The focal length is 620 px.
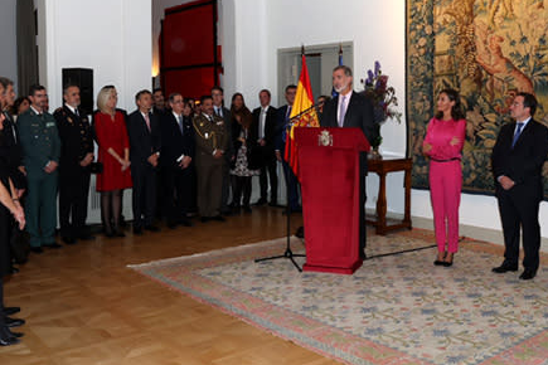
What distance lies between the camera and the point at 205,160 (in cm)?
779

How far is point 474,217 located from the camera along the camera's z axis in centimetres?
667

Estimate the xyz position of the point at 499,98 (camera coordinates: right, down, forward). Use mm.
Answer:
(2313, -859, 6216)

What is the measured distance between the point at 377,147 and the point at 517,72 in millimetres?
1799

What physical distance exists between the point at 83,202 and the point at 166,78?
6099 mm

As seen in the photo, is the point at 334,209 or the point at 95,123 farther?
the point at 95,123

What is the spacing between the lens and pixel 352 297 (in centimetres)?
470

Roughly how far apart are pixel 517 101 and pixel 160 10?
373 inches

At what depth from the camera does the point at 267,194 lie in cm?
918

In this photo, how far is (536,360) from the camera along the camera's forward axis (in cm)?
352

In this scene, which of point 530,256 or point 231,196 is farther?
point 231,196

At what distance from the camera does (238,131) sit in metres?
8.40

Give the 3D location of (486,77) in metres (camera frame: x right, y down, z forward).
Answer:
(2.22, -1.10, 6.31)

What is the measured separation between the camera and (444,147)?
5.37 meters

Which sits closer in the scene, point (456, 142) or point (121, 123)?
point (456, 142)

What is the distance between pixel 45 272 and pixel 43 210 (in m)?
1.22

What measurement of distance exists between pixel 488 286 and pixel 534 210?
0.73m

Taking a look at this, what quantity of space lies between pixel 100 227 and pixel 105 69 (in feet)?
6.58

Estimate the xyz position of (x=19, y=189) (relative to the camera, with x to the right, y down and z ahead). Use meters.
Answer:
(-1.78, 0.05, 4.37)

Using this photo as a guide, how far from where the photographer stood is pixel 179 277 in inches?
210

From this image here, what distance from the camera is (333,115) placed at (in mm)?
5563

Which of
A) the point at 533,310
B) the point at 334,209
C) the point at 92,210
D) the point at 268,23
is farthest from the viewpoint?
the point at 268,23

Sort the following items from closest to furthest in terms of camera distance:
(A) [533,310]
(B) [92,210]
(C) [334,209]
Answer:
(A) [533,310], (C) [334,209], (B) [92,210]
